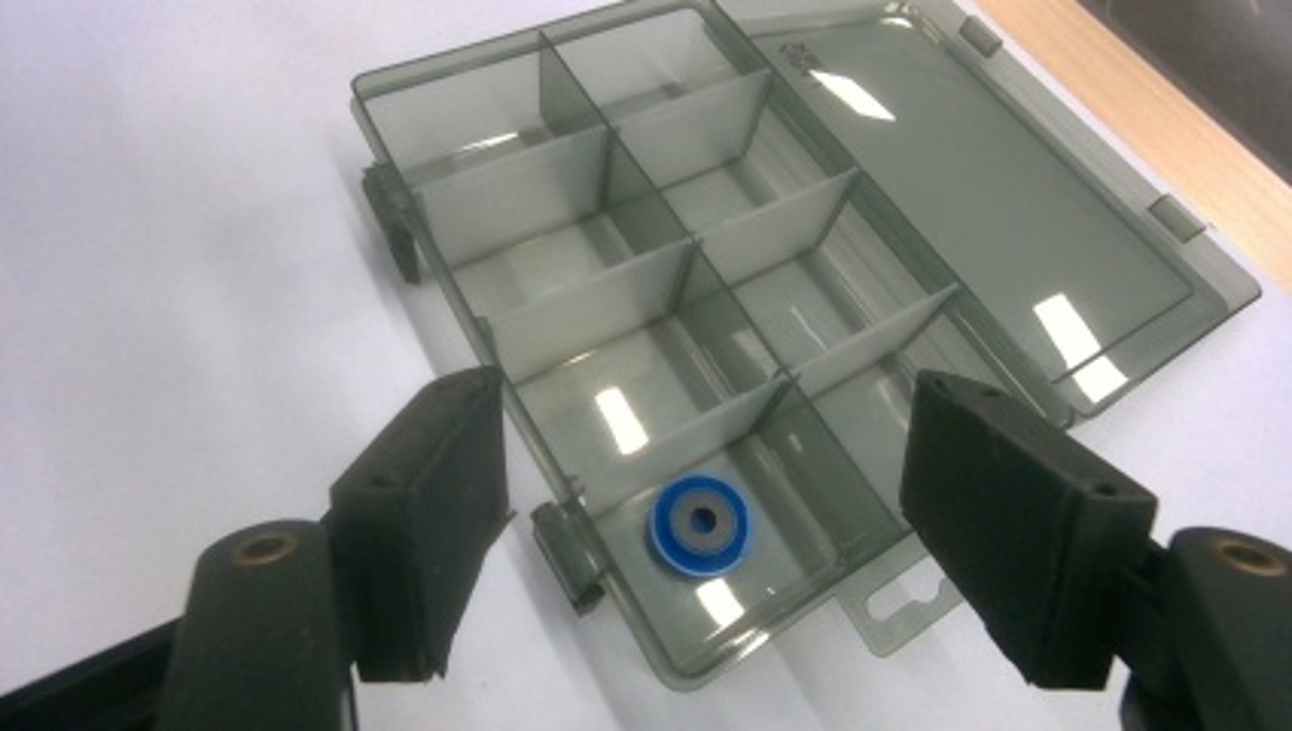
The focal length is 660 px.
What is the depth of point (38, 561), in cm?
16.8
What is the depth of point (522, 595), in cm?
17.8
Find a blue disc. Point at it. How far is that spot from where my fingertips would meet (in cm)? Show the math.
Where the fingertips would meet: pixel (696, 417), depth ≈ 11.2 cm
Blue disc: pixel (696, 525), depth ≈ 18.6 cm
Ahead = object depth - fingertip depth = 18.6 - 11.2 = 7.4 cm
Right of the fingertips ≈ 0.6 cm
Down from the fingertips ≈ 3.6 cm
Total distance = √(ahead² + right² + down²) = √(7.4² + 0.6² + 3.6²) = 8.3 cm
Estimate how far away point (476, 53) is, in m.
0.212
